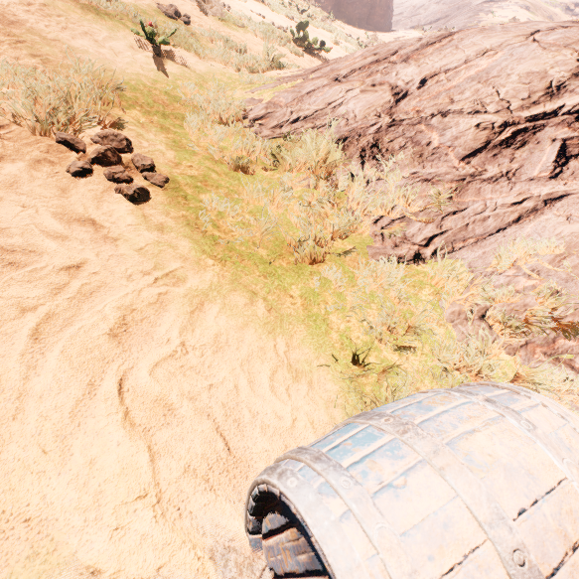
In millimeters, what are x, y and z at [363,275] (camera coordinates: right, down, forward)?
(475, -91, 2032)

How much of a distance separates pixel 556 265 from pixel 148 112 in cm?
344

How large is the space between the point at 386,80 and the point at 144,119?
7.52 ft

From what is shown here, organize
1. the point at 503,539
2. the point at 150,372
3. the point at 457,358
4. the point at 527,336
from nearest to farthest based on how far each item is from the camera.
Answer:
the point at 503,539 < the point at 150,372 < the point at 457,358 < the point at 527,336

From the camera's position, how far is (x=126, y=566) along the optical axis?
0.84 metres

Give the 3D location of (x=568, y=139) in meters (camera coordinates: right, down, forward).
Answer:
(1.99, -1.07, 2.27)

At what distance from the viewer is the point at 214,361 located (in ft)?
4.61

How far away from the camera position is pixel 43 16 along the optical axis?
11.2 ft

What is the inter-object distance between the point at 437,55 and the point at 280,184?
2.01 metres

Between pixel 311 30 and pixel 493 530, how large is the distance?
17275 millimetres

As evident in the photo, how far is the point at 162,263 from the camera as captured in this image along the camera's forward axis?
5.60ft

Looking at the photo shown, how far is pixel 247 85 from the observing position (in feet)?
13.4

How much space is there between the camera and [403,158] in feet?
8.49

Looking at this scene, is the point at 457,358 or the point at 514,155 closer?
the point at 457,358

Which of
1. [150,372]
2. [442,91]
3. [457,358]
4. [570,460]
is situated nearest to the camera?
[570,460]

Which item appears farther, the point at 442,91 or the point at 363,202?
the point at 442,91

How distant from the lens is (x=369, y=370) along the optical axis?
1.51 meters

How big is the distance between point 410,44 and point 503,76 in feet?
3.47

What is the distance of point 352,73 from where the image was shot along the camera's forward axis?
3.27 m

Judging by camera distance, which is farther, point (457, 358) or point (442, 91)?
point (442, 91)

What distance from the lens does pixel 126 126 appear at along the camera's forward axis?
99.0 inches

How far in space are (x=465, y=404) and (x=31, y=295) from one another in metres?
1.67

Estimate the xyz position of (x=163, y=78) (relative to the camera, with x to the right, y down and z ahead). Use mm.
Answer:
(-1443, -2411, 3580)
